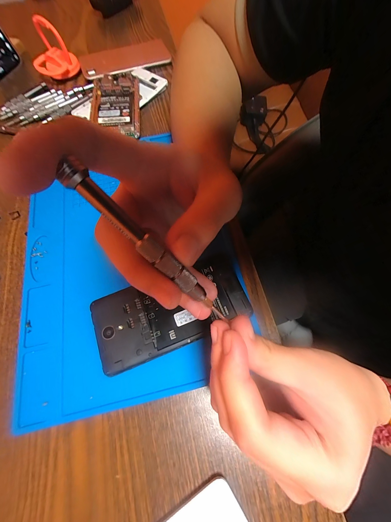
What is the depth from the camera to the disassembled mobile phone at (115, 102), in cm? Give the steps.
Edge pixels: (128, 73), (129, 136)
Actual size across the view ~ 9.5 cm
Apparent size = sqrt((129 - 128)**2 + (136 - 73)**2) = 63 px
Focal length ~ 210 px
Depth = focal length * actual size / apparent size = 210 * 9.5 / 63 = 31.7 cm
